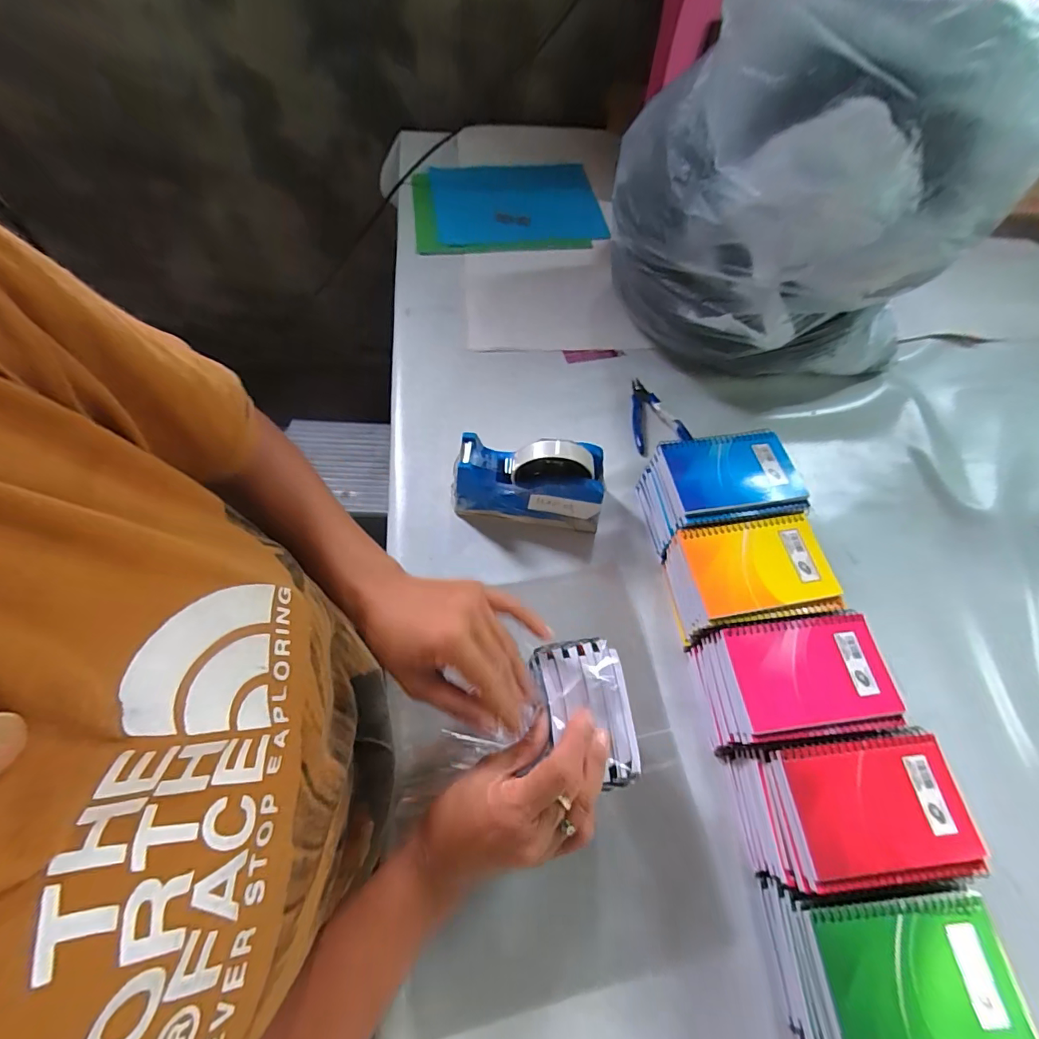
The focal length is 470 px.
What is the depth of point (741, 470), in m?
0.464
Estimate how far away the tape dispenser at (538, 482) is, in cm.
49.4
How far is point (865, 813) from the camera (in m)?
0.340
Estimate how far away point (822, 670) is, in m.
0.381
